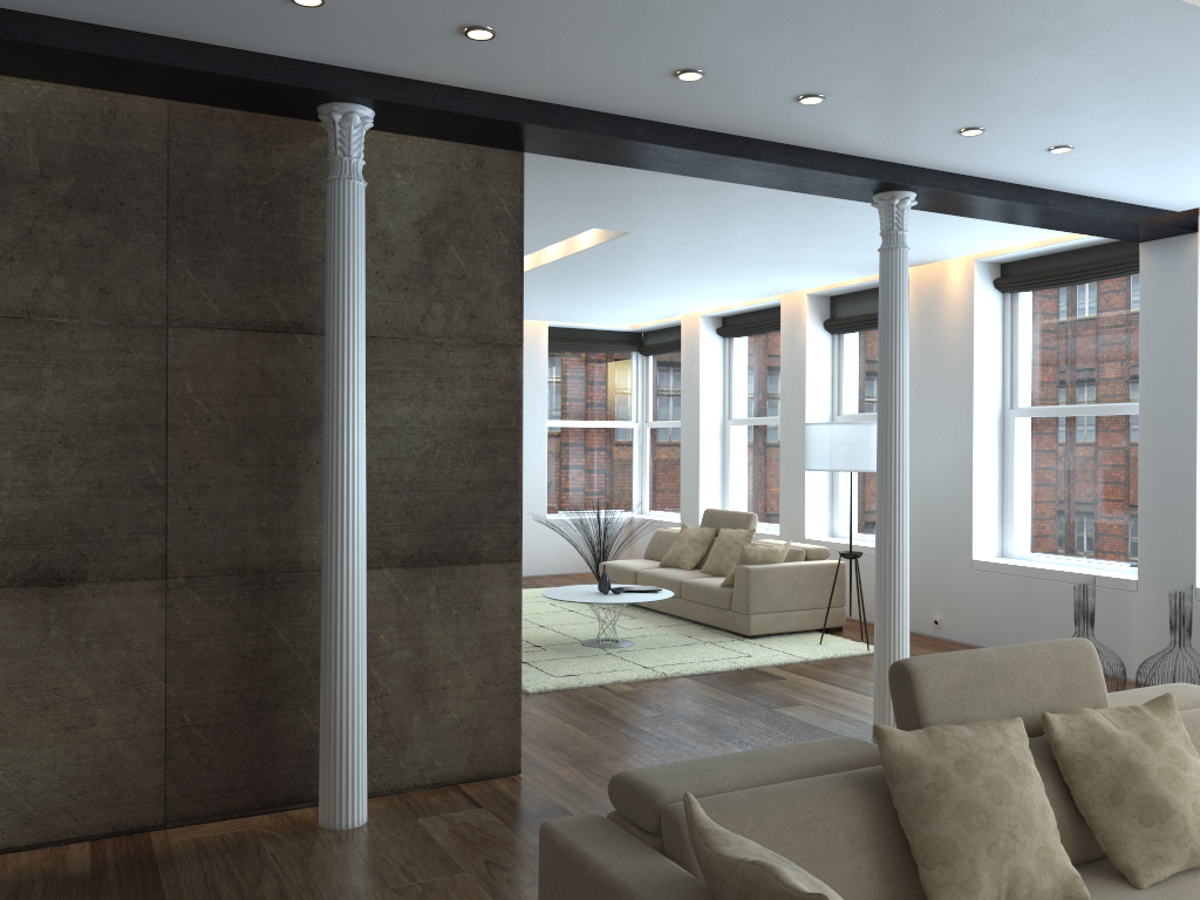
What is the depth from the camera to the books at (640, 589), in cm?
815.8
